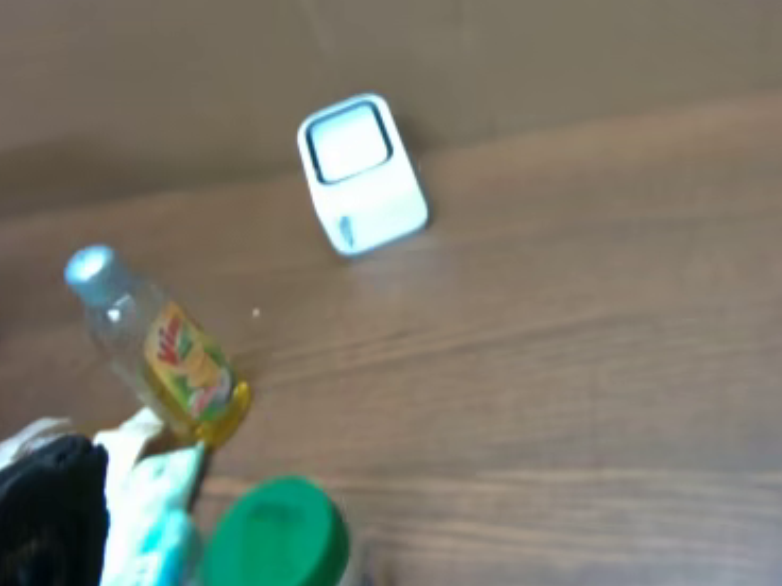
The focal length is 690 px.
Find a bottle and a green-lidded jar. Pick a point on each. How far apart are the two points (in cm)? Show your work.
Bottle: at (166, 359), depth ≈ 44.5 cm
Green-lidded jar: at (285, 561), depth ≈ 31.4 cm
Offset across the image ≈ 13.0 cm
Depth offset = 44.5 - 31.4 = 13.1 cm
Total distance = √(offset across the image² + depth offset²) = √(13.0² + 13.1²) = 18.5 cm
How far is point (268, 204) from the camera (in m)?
0.732
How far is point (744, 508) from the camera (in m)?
0.353
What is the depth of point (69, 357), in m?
0.626
